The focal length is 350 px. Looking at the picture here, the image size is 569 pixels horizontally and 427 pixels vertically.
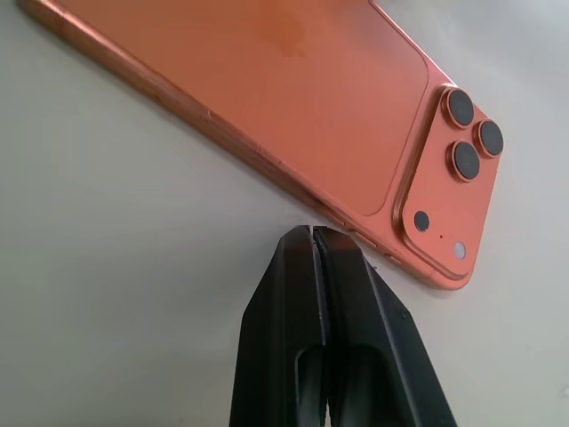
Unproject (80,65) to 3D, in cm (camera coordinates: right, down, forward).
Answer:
(-4.8, -3.5, 8.3)

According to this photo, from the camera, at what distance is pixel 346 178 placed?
10.7 centimetres

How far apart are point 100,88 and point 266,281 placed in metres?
0.062

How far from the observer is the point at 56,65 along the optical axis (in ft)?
0.265

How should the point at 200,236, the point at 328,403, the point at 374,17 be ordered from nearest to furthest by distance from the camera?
1. the point at 328,403
2. the point at 200,236
3. the point at 374,17

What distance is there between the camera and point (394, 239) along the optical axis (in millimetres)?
111

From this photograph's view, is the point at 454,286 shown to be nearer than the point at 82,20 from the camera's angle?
No

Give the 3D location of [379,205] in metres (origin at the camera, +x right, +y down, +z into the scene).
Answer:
(0.031, -0.002, 0.111)

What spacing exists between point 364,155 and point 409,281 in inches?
1.91

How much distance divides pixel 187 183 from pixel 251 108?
2.7 cm

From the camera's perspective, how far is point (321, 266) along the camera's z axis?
0.240 feet

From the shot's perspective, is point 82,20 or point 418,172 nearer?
point 82,20

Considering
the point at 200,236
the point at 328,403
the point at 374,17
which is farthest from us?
the point at 374,17

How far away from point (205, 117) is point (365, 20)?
0.077 meters

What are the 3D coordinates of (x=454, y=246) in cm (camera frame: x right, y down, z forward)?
(6.1, 1.2, 12.2)

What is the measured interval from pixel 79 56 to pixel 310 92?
2.41 inches

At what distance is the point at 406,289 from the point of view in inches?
4.83

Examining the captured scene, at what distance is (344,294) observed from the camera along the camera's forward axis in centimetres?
6.4

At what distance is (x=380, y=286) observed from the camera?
6.8 centimetres

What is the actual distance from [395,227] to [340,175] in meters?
0.025

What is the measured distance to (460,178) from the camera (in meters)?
0.128

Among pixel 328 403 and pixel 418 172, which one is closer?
pixel 328 403

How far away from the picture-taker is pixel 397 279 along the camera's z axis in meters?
0.122
